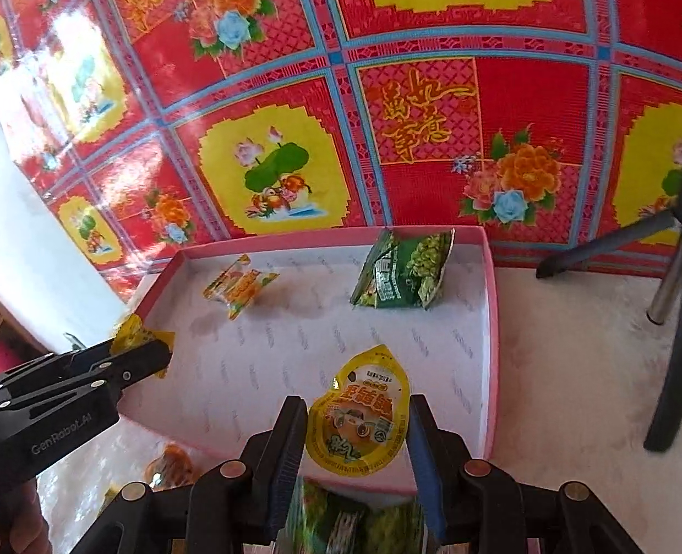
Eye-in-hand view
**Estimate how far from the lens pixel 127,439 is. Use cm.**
20.2 cm.

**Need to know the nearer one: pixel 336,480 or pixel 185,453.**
Pixel 336,480.

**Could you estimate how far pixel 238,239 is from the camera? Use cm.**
28.7 cm.

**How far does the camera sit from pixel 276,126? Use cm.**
20.5 cm.

